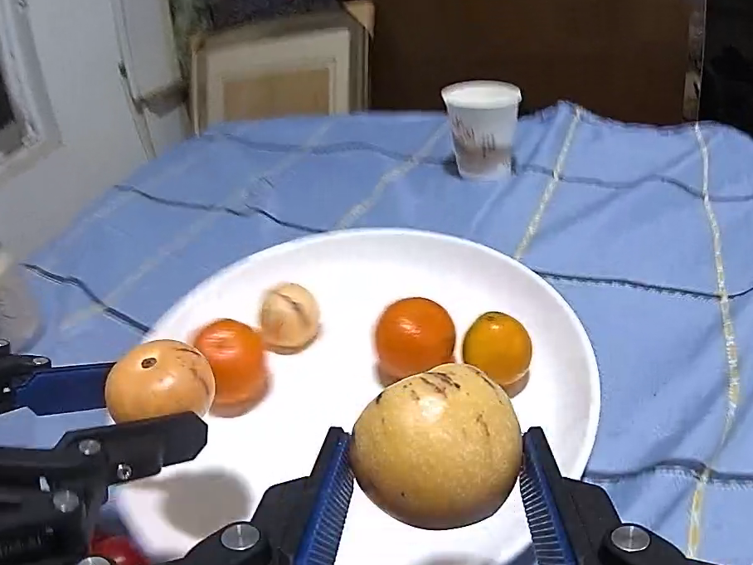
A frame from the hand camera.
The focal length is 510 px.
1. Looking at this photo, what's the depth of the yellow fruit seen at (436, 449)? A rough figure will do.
0.10 m
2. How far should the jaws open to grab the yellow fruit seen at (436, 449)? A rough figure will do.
0.04 m
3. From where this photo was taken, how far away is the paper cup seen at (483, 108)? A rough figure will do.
0.43 m
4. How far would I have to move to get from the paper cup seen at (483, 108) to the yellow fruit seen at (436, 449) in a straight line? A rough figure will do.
0.39 m
